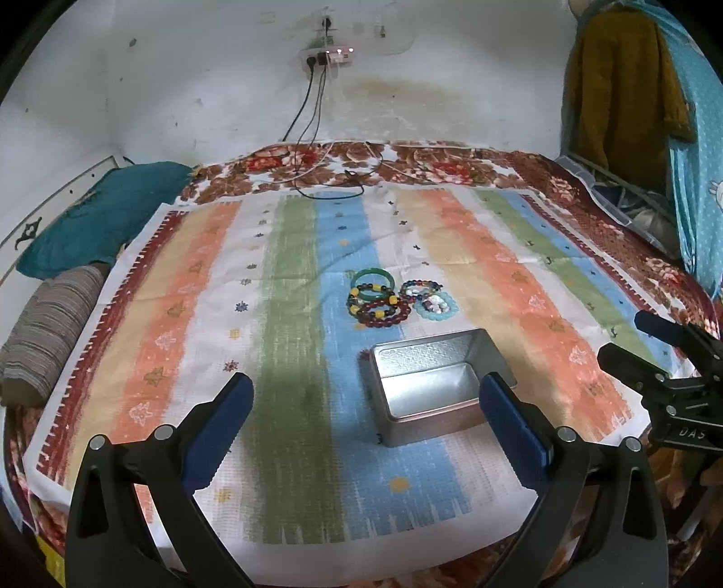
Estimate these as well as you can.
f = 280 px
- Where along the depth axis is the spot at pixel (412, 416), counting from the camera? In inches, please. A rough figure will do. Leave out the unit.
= 9
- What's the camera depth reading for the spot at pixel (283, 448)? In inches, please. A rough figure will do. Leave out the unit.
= 10
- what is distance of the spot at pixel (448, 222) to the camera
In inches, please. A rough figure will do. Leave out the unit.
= 26
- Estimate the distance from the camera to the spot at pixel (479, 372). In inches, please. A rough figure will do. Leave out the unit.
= 13
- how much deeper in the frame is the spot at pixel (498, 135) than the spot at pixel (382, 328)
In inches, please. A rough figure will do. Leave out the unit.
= 24
